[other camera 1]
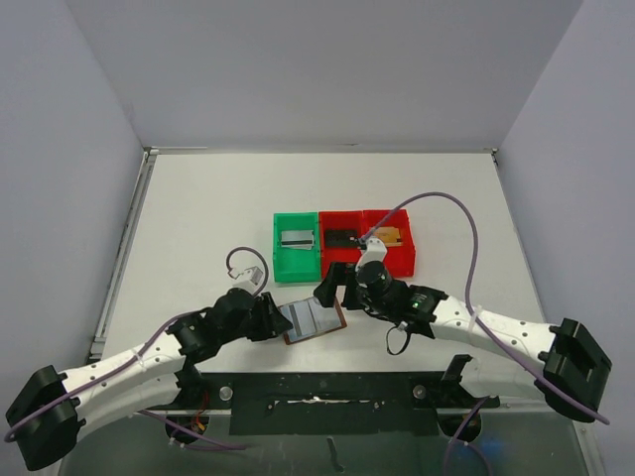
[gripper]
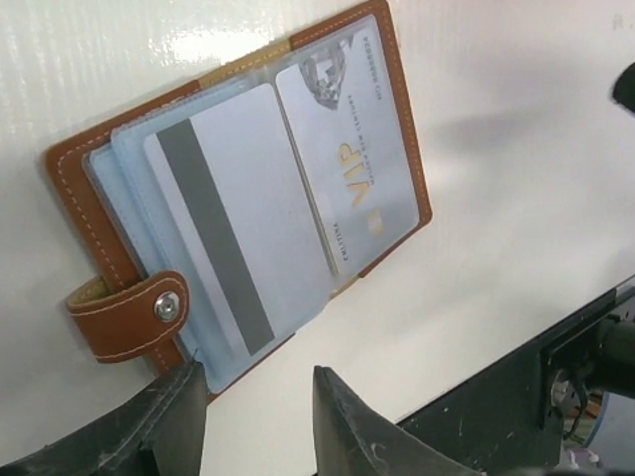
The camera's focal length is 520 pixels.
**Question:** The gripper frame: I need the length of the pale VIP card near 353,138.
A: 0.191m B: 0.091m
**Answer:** B

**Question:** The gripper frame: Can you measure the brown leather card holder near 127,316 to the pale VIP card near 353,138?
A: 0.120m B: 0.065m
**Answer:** A

